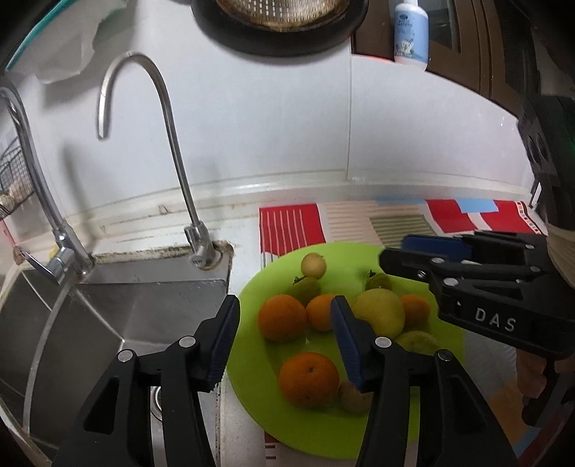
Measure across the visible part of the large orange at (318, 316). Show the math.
Actual span ~ 3.1 cm
Edge pixels: (317, 330), (321, 294)
Span in pixels = sqrt((321 - 317)**2 + (330 - 294)**2) = 36 px
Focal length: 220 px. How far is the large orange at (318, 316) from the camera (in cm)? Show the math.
Distance from the camera = focal length * actual span / span in pixels = 220 * 3.1 / 36 = 18.9 cm
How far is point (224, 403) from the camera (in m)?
0.141
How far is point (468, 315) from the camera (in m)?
0.061
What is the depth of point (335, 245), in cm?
25.2
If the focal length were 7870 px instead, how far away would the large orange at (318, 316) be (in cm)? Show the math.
Distance from the camera = focal length * actual span / span in pixels = 7870 * 3.1 / 36 = 677.7 cm
